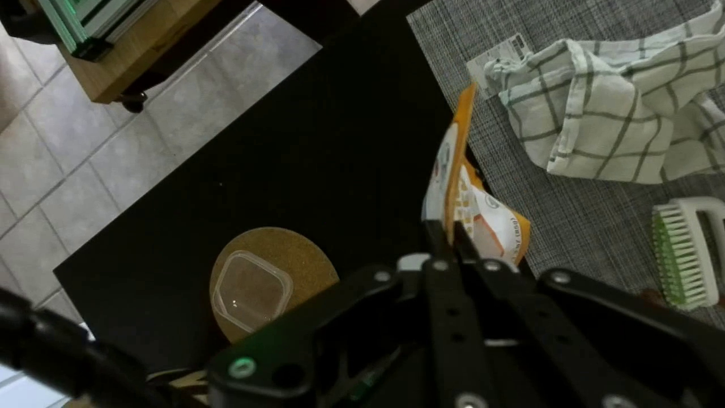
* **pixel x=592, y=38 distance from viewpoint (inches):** 16.0
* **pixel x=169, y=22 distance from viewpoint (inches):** 21.5
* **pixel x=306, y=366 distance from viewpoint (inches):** 3.4
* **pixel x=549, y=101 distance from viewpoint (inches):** 14.3
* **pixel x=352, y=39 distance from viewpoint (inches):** 18.5
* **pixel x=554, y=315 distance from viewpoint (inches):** 3.8
